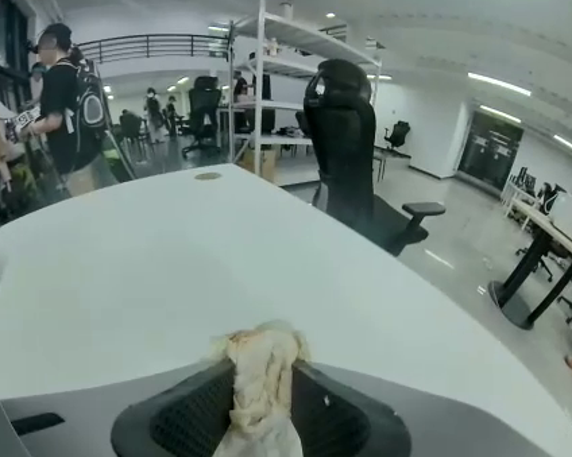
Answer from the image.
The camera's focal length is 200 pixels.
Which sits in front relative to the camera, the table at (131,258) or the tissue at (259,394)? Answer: Pretty sure it's the tissue.
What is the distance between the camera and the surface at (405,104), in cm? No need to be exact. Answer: It's about 487 cm away.
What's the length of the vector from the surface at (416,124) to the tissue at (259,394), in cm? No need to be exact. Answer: Roughly 657 cm in a straight line.
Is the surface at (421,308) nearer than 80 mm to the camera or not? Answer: no
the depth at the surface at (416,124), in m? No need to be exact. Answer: The camera is 4.86 m from the surface at (416,124).
